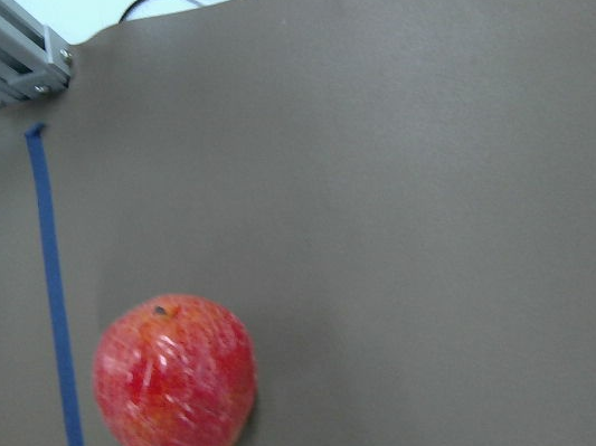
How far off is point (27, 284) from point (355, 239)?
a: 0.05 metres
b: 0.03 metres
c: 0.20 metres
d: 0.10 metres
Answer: c: 0.20 metres
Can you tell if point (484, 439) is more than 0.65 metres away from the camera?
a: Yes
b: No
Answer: b: No
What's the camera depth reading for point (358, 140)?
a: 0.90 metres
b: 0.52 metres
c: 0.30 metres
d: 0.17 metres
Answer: c: 0.30 metres
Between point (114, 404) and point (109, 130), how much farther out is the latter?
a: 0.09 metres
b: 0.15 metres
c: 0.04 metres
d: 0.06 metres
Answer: a: 0.09 metres
